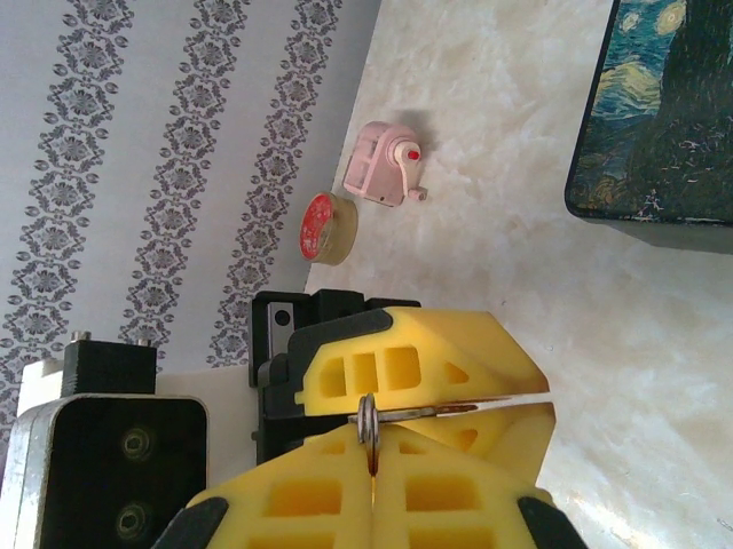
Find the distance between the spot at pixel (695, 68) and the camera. 20.1 cm
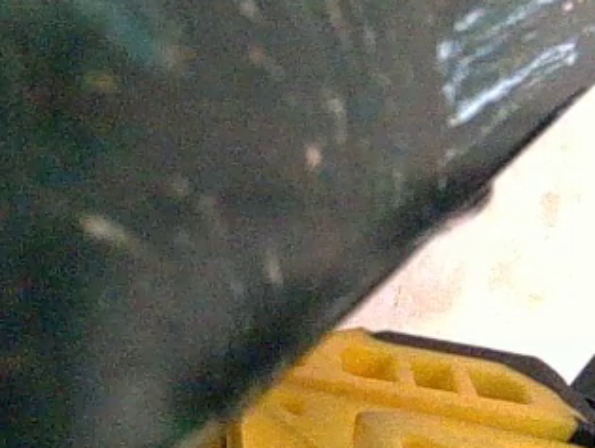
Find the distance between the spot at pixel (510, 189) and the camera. 31.4 cm
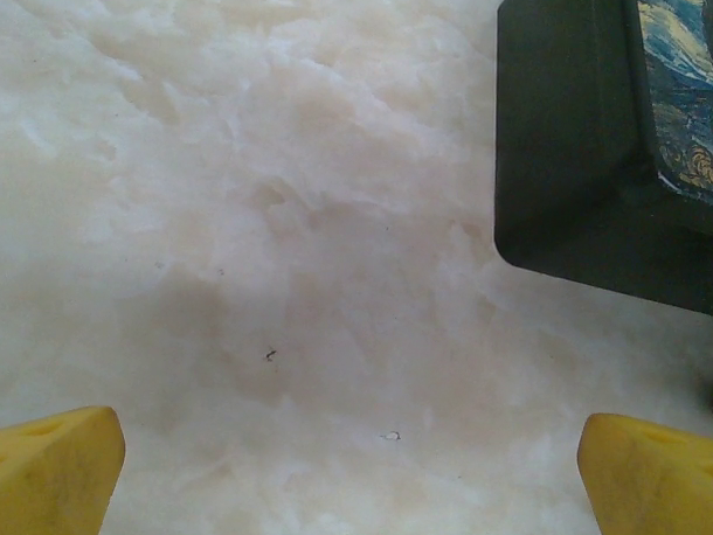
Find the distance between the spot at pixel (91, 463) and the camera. 8.4 cm
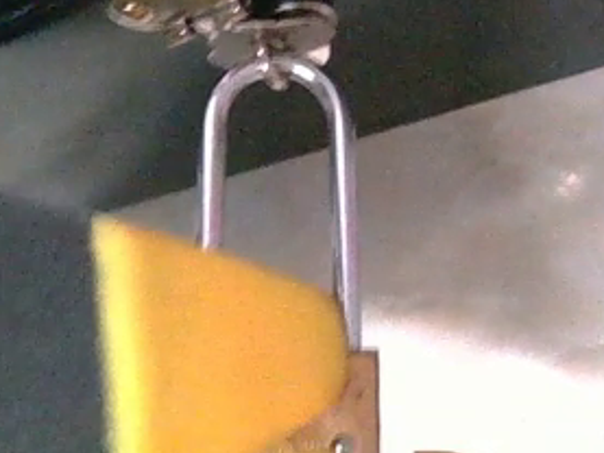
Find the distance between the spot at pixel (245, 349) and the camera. 11.0 cm
